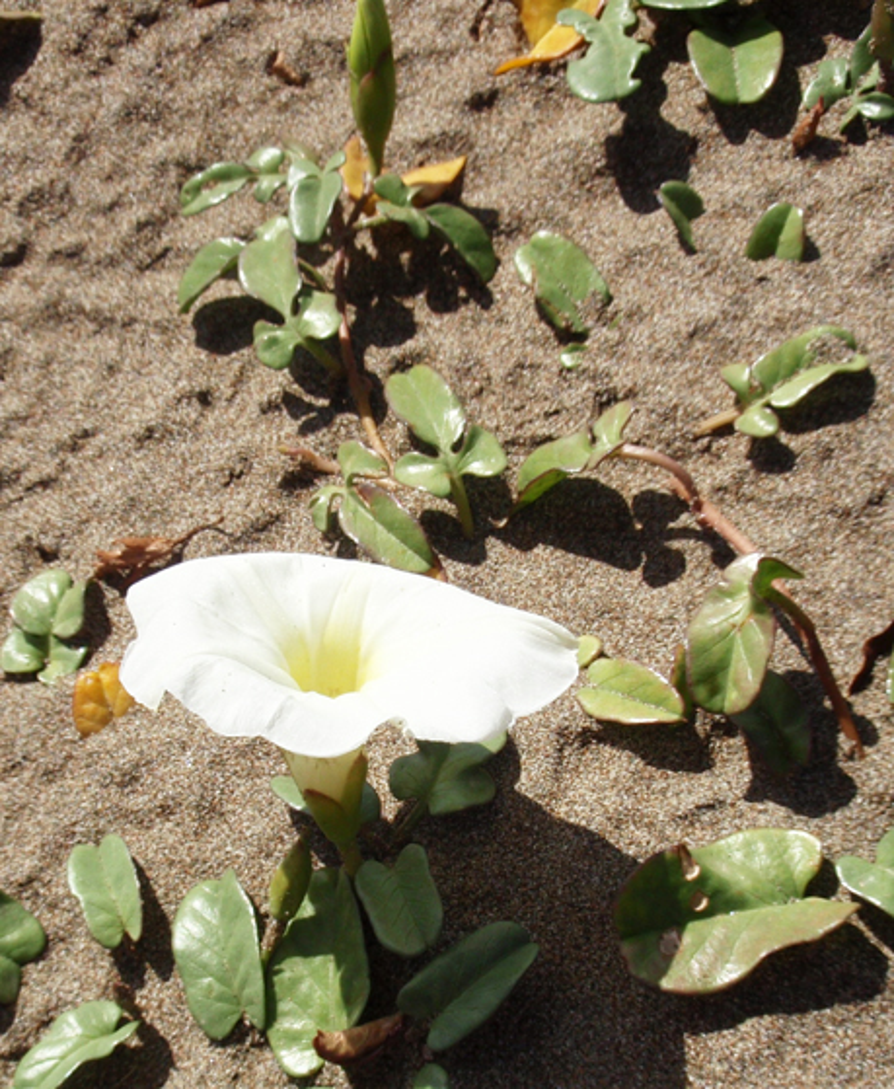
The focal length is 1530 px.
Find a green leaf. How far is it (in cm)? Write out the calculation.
Pixel: (721, 908)
Edges: (622, 945), (819, 867)
Size in the image = √((819 - 622)² + (945 - 867)²) = 212 px
True size ≈ 2.6 cm
Depth = focal length × true size / size in the image = 1530 × 2.6 / 212 = 18.8 cm
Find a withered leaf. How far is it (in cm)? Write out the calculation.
Pixel: (359, 1041)
Edges: (318, 1054), (404, 1023)
Size in the image = √((404 - 318)² + (1054 - 1023)²) = 91 px
True size ≈ 1.1 cm
Depth = focal length × true size / size in the image = 1530 × 1.1 / 91 = 18.5 cm
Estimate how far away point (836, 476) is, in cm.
22.1
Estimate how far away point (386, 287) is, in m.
0.259
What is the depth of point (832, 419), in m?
0.226
